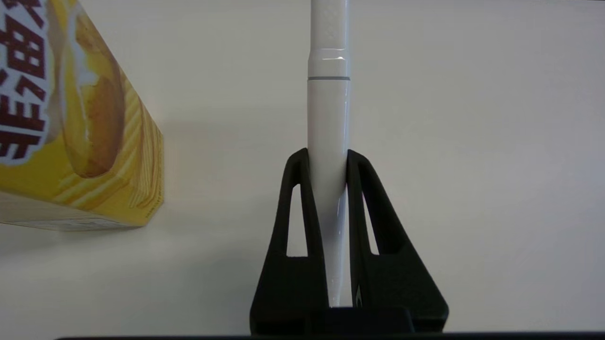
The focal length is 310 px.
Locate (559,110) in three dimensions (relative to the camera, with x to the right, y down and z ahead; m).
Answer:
(0.215, -0.054, 0.257)

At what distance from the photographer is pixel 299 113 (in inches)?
8.14

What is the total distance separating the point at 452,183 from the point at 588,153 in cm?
13.4

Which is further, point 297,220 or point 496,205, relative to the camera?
point 496,205

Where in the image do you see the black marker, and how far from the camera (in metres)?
(329, 117), 0.110 metres

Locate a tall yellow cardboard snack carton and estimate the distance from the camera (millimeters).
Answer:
(80,117), 81 millimeters

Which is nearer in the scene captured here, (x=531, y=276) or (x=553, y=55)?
(x=531, y=276)

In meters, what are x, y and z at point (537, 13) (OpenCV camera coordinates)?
(0.219, -0.153, 0.288)

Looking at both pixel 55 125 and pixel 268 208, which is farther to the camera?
pixel 268 208

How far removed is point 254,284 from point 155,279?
5.3 centimetres

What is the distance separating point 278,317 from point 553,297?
229 millimetres

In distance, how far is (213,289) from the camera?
0.547 feet

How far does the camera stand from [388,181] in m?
0.206

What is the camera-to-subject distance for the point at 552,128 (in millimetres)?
249

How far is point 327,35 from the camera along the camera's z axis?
106 millimetres

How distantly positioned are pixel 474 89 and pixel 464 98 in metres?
0.015

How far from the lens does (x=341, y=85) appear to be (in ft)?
0.353

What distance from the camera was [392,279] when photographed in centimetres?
7.2

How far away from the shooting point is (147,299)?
158 mm
